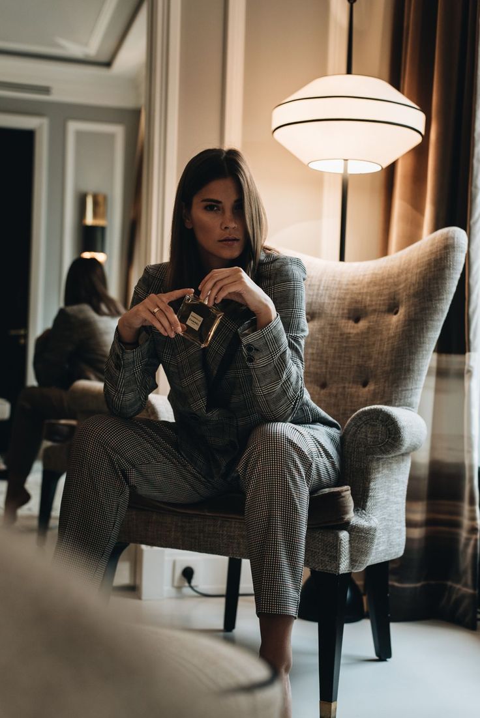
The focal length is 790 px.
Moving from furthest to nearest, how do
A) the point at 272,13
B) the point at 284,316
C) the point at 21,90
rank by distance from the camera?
the point at 21,90 → the point at 272,13 → the point at 284,316

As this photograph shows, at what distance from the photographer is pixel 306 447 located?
57.9 inches

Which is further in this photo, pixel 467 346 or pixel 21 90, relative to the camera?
pixel 21 90

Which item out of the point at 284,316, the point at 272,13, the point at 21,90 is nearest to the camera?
the point at 284,316

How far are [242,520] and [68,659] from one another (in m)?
1.35

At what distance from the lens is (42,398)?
3289mm

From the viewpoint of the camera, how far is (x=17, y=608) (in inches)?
12.0

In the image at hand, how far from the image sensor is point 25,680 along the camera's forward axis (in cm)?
30

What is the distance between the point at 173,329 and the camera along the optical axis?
1551 millimetres

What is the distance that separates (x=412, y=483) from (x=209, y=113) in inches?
51.0

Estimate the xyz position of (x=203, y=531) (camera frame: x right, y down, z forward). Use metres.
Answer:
(-0.08, 0.37, 1.67)

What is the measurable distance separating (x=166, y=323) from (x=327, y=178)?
1221 mm

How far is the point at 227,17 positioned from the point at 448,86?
71cm

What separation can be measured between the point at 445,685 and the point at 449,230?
1.07 meters

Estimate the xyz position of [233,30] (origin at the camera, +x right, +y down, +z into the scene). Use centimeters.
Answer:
(-2, -102, 245)

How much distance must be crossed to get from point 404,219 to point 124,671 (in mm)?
2273

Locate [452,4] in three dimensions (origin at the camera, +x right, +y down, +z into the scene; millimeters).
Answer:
(609, -1016, 2268)

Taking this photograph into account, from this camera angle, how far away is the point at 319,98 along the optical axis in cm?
211

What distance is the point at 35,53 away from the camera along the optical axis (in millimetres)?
5438

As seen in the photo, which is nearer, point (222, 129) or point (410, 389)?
point (410, 389)

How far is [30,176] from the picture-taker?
224 inches

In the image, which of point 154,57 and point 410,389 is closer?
point 410,389

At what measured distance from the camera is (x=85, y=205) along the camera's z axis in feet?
18.5
